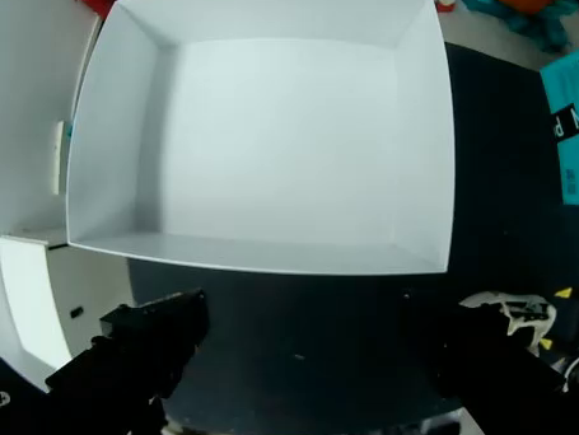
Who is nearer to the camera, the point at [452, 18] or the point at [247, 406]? The point at [247, 406] is nearer.
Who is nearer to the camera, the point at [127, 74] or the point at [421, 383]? The point at [127, 74] is nearer.
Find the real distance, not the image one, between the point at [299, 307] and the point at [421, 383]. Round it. The distance is about 27 centimetres.
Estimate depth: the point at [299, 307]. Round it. Approximately 35 centimetres.
